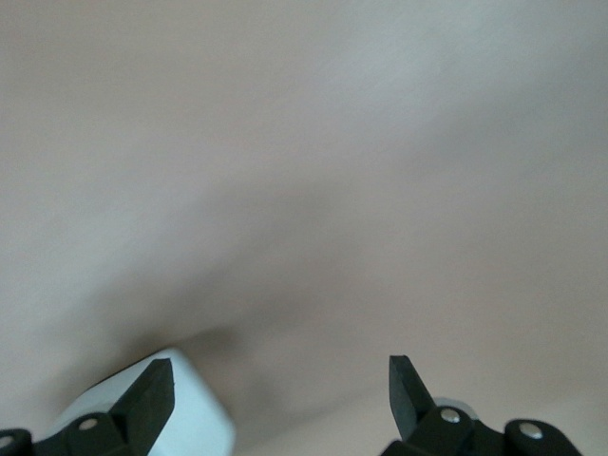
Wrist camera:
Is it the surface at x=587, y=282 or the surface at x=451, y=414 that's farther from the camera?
the surface at x=587, y=282
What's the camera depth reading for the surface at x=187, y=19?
around 332 millimetres
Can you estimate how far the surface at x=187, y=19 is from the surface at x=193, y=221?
around 189 millimetres
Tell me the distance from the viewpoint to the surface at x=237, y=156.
around 360 millimetres
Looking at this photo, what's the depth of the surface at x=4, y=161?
around 370 millimetres
